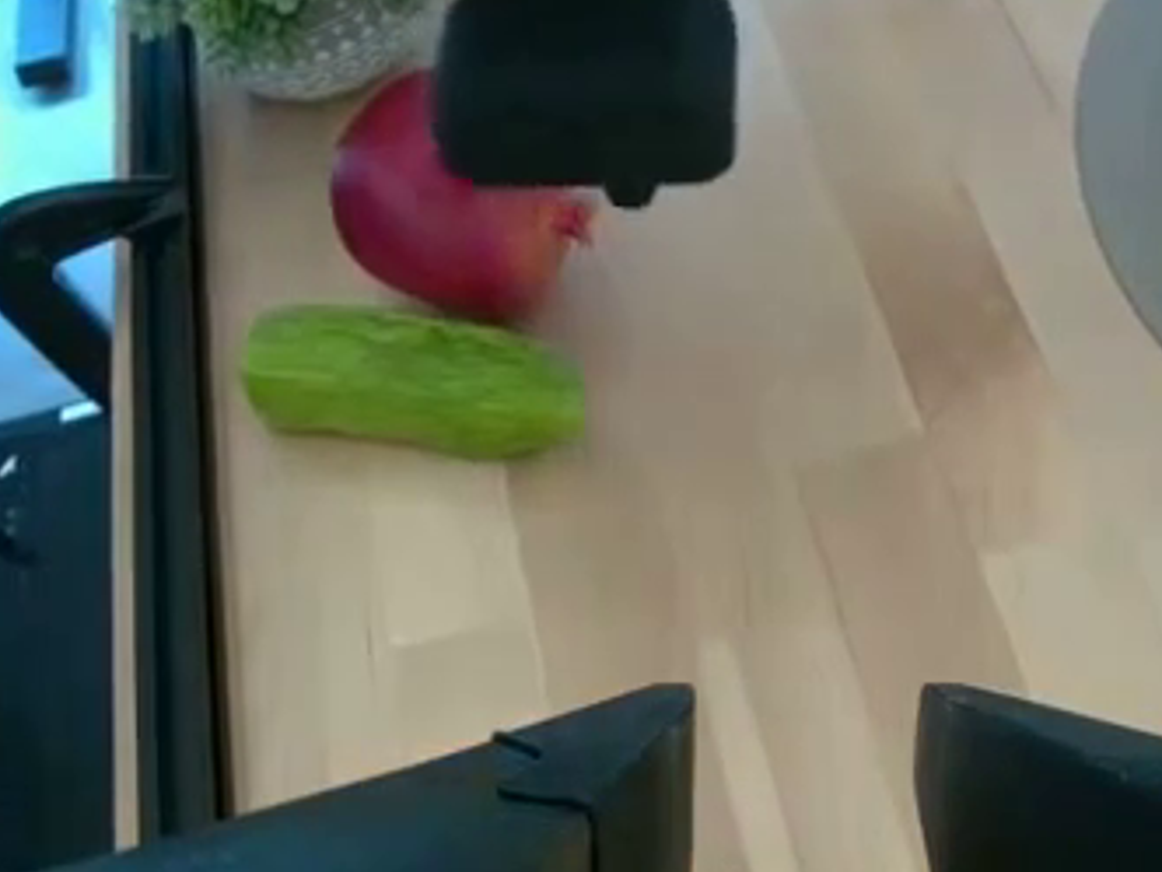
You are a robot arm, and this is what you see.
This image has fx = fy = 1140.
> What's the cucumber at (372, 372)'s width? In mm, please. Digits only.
42
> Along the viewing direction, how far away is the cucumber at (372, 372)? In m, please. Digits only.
0.38
